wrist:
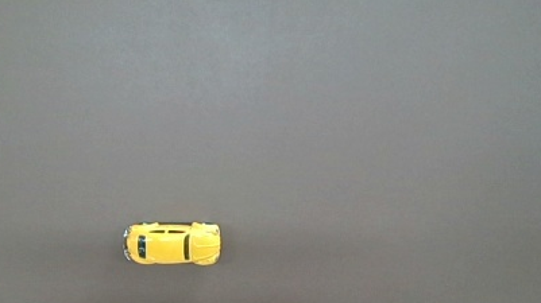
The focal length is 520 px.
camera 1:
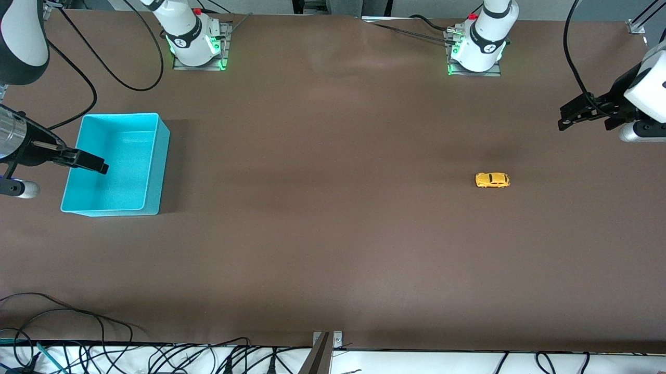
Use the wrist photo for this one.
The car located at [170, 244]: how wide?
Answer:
45 mm
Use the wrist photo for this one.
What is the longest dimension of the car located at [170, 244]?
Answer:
108 mm
